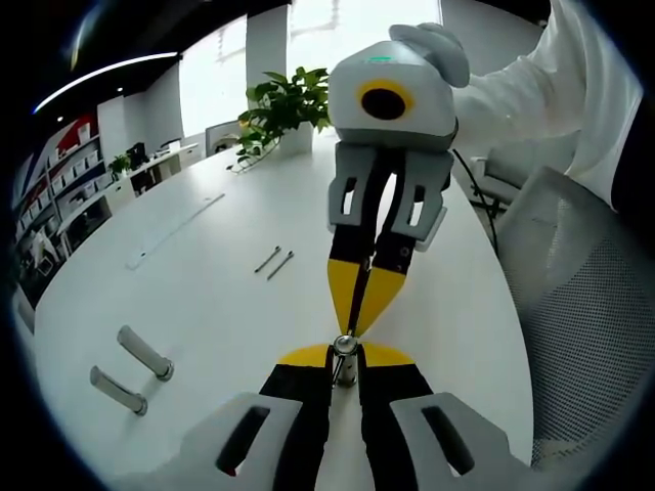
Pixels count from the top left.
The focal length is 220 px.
The actual distance between the upright metal pin at (347, 359) and pixel (239, 80) is close to 3.424 m.
The actual distance between pixel (429, 227) and pixel (219, 364) is close to 0.203 m.
The actual distance between pixel (199, 216) and pixel (513, 332) is close to 0.557 m.
The actual distance between pixel (461, 240) and pixel (306, 257) is close to 0.232 m.
The upright metal pin at (347, 359) has a depth from the camera of 0.117 m.
From the lens, pixel (513, 332) is about 0.166 m away.
From the viewpoint, pixel (239, 80) is farther than pixel (429, 227) by approximately 1.948 m.
